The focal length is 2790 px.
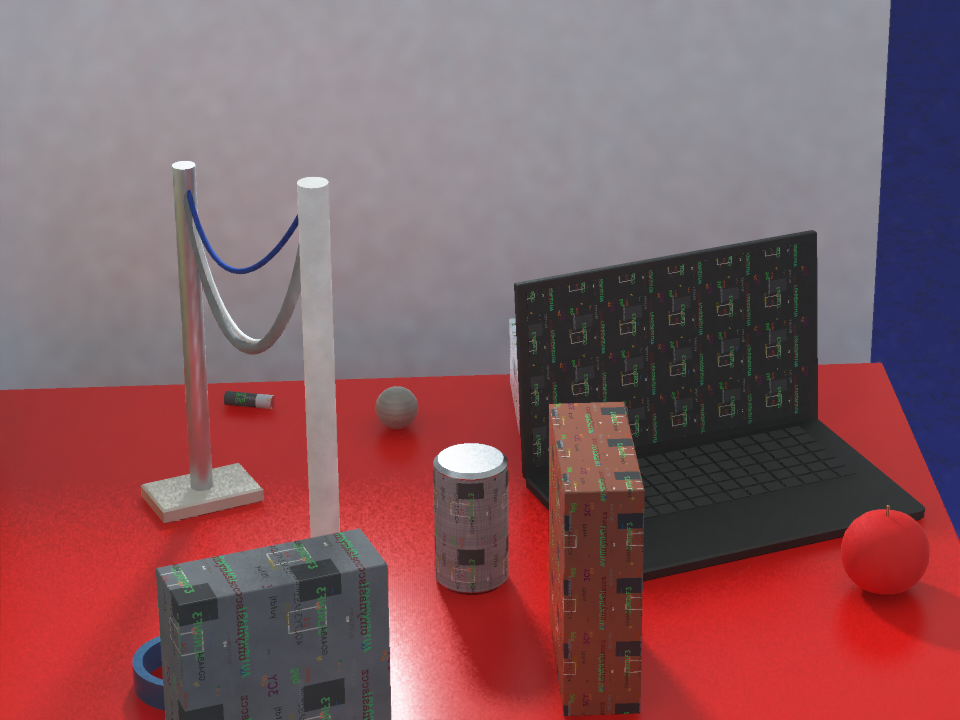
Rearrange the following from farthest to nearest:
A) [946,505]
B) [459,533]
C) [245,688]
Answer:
[946,505] → [459,533] → [245,688]

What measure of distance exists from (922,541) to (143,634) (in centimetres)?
68.7

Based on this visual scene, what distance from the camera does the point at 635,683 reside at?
90.36 inches

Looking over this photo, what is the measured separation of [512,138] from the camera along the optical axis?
2.91 meters

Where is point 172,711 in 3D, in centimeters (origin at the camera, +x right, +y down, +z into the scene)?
(-23.4, 26.7, 212.5)

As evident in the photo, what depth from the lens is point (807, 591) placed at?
2.49 m

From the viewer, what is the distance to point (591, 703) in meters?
2.30

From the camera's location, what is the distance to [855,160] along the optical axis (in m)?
2.94

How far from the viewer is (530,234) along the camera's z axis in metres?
2.96

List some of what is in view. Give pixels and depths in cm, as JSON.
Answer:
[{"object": "box", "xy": [595, 558], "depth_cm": 224.3}, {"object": "laptop", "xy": [702, 397], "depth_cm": 271.9}]

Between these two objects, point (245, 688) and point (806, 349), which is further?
point (806, 349)

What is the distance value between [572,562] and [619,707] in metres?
0.14

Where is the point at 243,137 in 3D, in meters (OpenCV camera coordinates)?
(-0.245, -0.231, 2.895)

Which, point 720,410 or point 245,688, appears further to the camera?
point 720,410

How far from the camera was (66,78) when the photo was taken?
9.376 ft

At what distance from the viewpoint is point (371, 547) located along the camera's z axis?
2122mm

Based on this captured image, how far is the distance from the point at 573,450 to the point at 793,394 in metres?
0.53

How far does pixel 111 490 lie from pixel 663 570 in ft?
1.80
